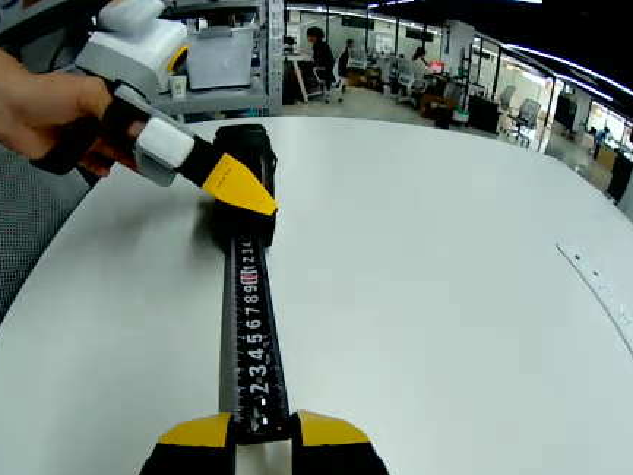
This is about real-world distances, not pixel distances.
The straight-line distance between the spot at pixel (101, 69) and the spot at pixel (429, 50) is 647.2 centimeters.
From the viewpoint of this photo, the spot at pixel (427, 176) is 40.3 centimeters away.
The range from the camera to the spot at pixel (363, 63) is 529.1 centimeters.
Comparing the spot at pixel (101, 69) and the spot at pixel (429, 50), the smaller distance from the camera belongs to the spot at pixel (101, 69).
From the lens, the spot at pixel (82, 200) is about 28.9 centimeters away.
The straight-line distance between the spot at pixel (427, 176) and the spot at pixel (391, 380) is 31.6 centimeters.
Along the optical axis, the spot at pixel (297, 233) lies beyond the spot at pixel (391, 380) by 10.5 centimeters.
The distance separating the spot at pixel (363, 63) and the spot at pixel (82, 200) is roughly 614.0 centimeters.
